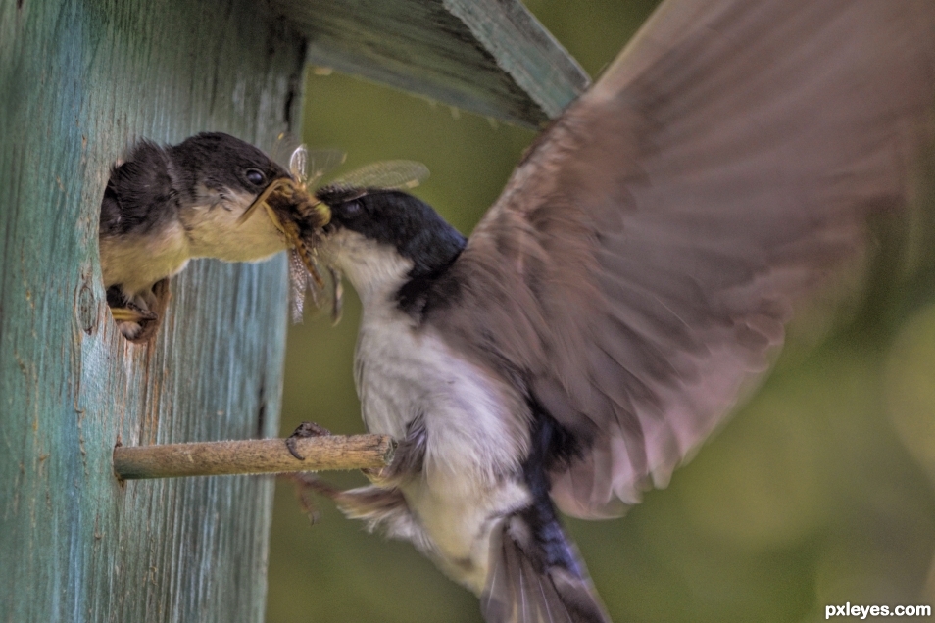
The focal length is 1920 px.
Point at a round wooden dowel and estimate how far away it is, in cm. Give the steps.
Pixel: (253, 456)
Edges: (114, 462), (394, 449)
Size in pixels = sqrt((394 - 114)^2 + (462 - 449)^2) = 280 px
True size: about 4.8 cm
Distance = focal length * true size / size in pixels = 1920 * 4.8 / 280 = 32.9 cm
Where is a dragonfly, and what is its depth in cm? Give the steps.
Pixel: (317, 215)
Edges: (291, 314), (344, 154)
Size in pixels = sqrt((344 - 291)^2 + (314 - 154)^2) = 169 px
True size: about 3.6 cm
Distance = focal length * true size / size in pixels = 1920 * 3.6 / 169 = 40.9 cm
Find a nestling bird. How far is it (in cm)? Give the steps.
Pixel: (180, 216)
Edges: (104, 279), (261, 152)
Size in pixels = sqrt((261 - 104)^2 + (279 - 152)^2) = 202 px
True size: about 4.1 cm
Distance = focal length * true size / size in pixels = 1920 * 4.1 / 202 = 39.0 cm
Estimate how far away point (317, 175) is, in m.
0.417
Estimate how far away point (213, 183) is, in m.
0.401
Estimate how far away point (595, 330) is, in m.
0.348
